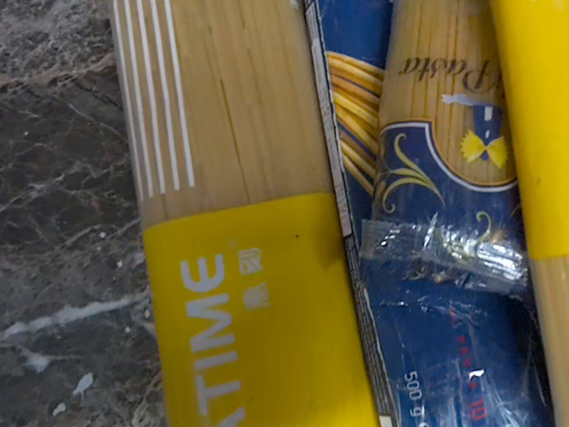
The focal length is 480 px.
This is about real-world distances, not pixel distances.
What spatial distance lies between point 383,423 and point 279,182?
10.0 cm

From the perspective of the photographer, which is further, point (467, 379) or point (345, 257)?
point (345, 257)

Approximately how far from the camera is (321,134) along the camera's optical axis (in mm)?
212

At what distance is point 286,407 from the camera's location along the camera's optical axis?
190 millimetres

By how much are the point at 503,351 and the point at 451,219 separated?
59 mm

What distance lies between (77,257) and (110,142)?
0.160 feet

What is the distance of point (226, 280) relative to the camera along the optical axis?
20.0cm

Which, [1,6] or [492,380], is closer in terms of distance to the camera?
[492,380]

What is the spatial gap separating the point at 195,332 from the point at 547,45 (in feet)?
0.528

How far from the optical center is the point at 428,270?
0.172 m

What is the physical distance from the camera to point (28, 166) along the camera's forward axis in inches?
9.67

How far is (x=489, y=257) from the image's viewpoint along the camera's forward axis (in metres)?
0.163

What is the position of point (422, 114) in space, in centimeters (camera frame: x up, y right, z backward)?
(3.5, 5.2, -17.4)

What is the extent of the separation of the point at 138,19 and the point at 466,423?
0.663 ft

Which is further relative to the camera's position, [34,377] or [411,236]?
[34,377]

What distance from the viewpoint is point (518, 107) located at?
15.4 centimetres

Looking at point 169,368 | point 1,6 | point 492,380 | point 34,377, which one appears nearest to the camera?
point 492,380

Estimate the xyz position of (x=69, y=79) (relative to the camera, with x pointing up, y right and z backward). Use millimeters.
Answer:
(57, -92, -250)

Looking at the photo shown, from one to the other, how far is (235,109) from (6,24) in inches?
4.65

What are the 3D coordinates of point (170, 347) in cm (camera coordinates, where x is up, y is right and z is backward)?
(-4.6, -3.9, -19.9)

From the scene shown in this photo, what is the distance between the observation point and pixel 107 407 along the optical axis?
228 mm

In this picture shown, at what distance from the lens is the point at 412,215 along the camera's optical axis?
16.8 cm

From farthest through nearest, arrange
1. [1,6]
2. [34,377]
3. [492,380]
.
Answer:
1. [1,6]
2. [34,377]
3. [492,380]
